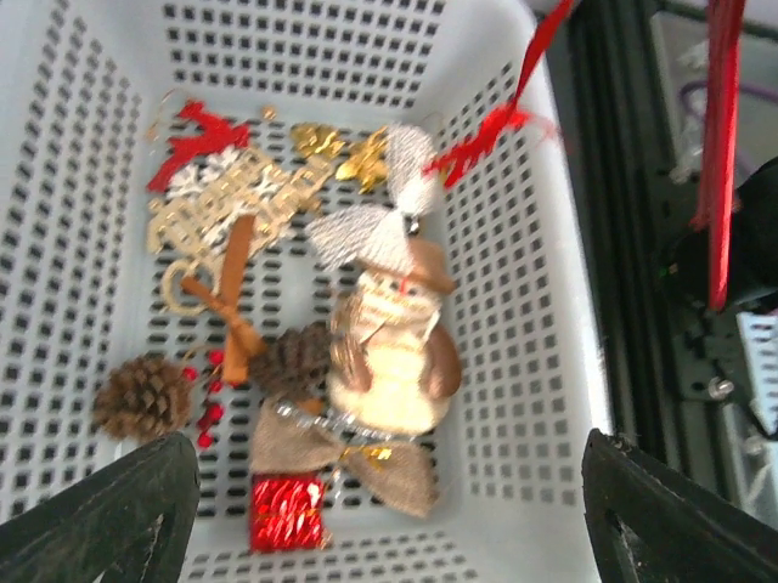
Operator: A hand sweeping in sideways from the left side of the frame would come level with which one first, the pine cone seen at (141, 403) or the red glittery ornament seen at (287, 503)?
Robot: the pine cone
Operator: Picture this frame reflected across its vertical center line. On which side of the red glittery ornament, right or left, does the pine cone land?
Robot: right
